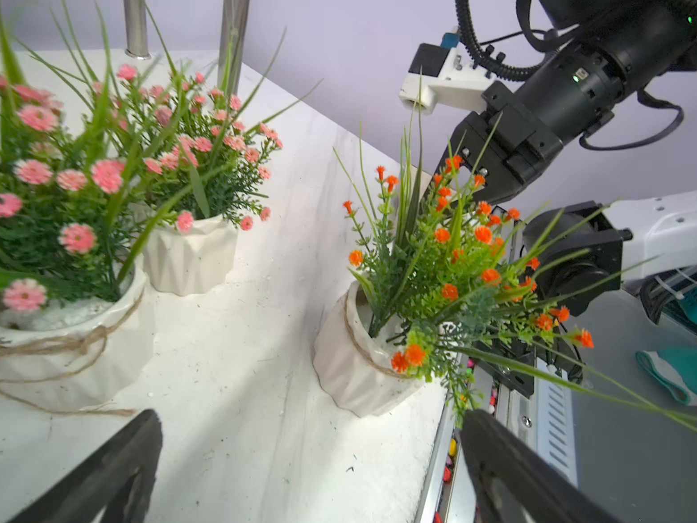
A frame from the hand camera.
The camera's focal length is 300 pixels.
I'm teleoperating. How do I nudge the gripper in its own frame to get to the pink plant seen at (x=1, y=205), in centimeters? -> 11.6 cm to the left / 5.4 cm up / 4.4 cm forward
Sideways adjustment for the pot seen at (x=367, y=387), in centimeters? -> 3.7 cm to the right
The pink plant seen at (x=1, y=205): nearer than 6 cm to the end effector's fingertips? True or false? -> false
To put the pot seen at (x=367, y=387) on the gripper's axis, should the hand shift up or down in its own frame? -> down
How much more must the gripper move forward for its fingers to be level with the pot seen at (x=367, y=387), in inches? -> 3.8 in
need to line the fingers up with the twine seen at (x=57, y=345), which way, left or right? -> left
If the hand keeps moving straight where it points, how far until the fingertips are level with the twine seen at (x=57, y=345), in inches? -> 2.2 in
